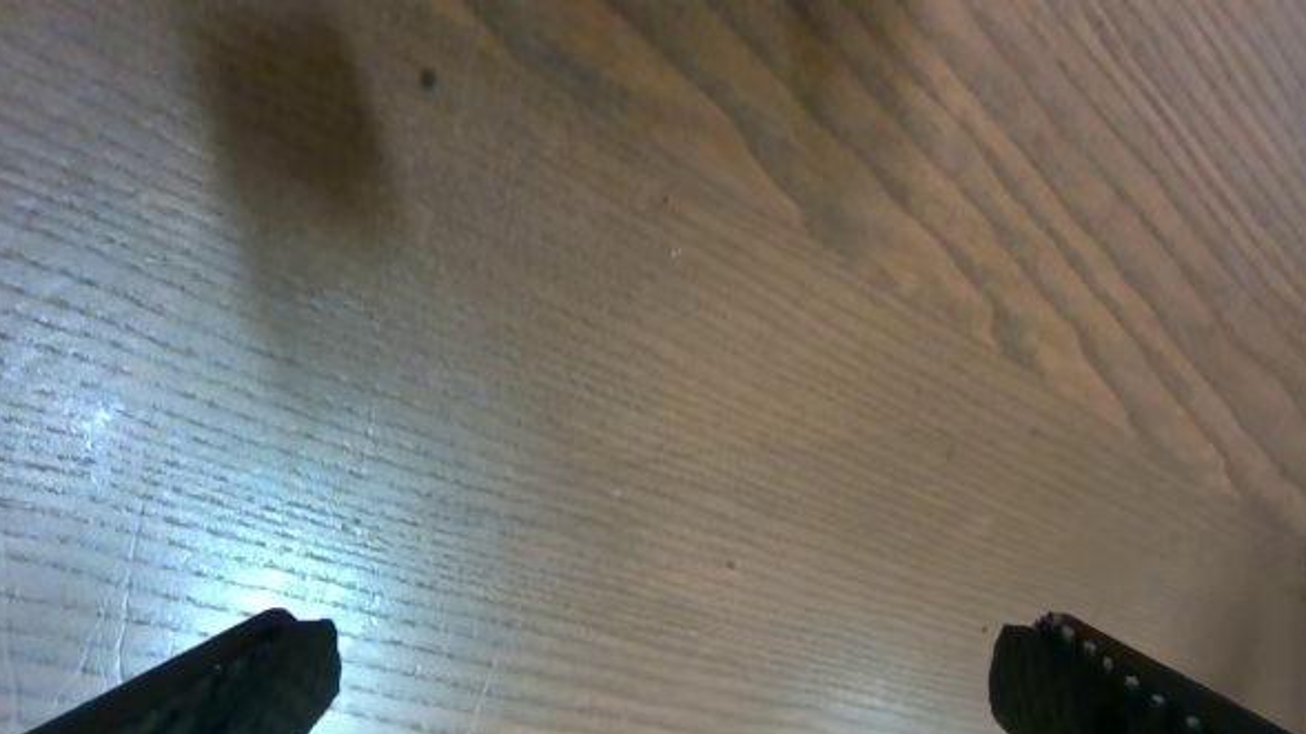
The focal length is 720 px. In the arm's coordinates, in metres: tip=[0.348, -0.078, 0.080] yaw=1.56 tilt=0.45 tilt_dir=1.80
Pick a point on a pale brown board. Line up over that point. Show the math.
Pale brown board: at (670, 351)
Where the gripper would land: (502, 422)
Gap right in the image ~ 0.043 m
Gap up in the image ~ 0.013 m
Image right, in the arm's axes = (cos(yaw), sin(yaw)) = (cos(1.56), sin(1.56)) = (0.011, 1.000)
Image up, in the arm's axes = (-sin(yaw), cos(yaw)) = (-1.000, 0.011)
Move = gap right * image right + gap up * image up = 0.043 * (0.011, 1.000) + 0.013 * (-1.000, 0.011) = (-0.013, 0.043) m
Goal = tip + move = (0.348, -0.078) + (-0.013, 0.043) = (0.335, -0.035) m
Length of the move = sqrt((-0.013)**2 + 0.043**2) = 0.045 m
Lined up before moving (within 0.02 m)? 0.045 >= 0.02, so no
